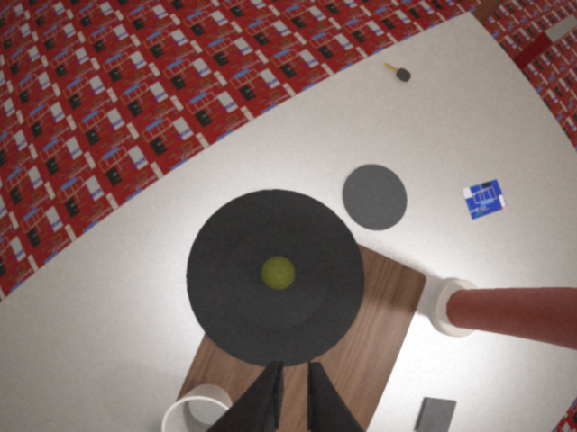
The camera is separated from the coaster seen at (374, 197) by 53 centimetres.
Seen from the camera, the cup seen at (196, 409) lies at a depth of 43 centimetres.
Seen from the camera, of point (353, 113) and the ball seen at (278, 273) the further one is point (353, 113).
